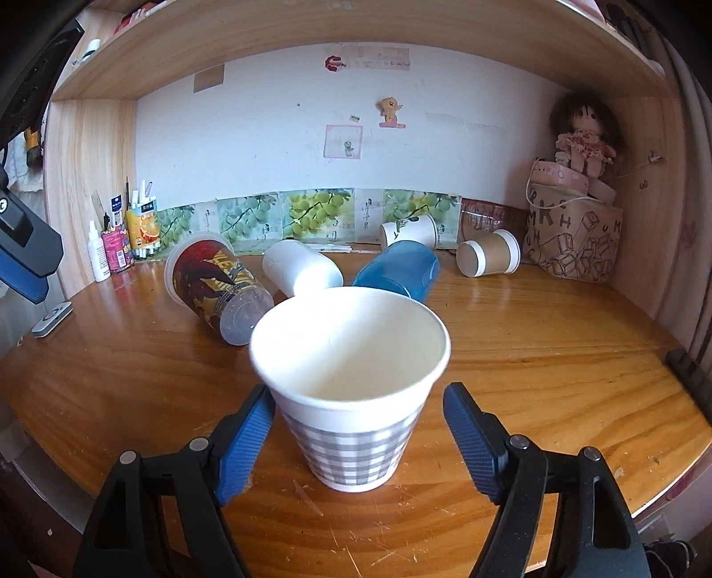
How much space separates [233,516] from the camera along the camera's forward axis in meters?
0.10

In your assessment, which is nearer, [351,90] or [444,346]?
[444,346]

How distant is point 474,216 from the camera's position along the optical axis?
0.51 metres

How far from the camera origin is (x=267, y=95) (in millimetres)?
399

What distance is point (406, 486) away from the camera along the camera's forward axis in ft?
0.40

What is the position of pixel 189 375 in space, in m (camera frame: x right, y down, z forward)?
(-0.138, 0.049, 0.187)

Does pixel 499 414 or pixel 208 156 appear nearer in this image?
pixel 499 414

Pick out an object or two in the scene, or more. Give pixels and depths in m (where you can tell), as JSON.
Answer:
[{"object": "grey-checked paper cup", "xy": [352, 396]}, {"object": "wooden desk", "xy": [556, 365], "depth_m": 0.201}]

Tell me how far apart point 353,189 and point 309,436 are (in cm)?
50.4

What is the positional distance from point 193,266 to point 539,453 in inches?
10.26

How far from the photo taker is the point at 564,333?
0.25 meters

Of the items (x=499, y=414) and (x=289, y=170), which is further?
(x=289, y=170)

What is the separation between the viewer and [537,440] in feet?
0.45

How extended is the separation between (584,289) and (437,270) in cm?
32.9

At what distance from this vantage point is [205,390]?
17.5 centimetres

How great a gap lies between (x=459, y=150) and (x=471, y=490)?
21.51 inches

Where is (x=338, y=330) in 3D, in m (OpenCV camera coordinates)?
(-0.010, 0.007, 0.125)

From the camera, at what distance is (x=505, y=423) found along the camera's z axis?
15.4cm
